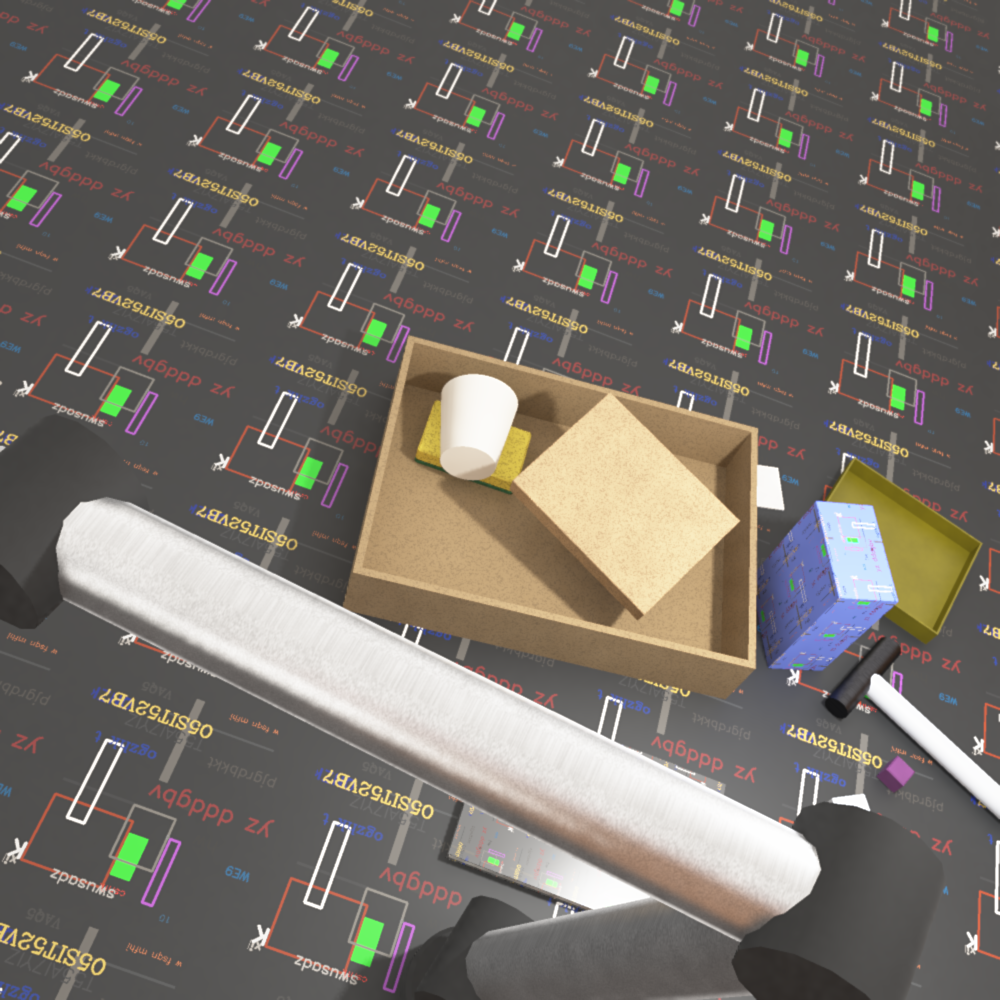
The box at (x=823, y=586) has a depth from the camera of 3.8 feet.
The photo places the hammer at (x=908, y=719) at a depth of 4.1 feet.
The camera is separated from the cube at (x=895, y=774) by 3.9 feet.
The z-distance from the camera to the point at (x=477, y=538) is 4.1 feet.
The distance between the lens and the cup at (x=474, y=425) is 4.1 feet.
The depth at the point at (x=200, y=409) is 4.1 feet.
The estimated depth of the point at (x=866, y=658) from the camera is 4.2 feet.
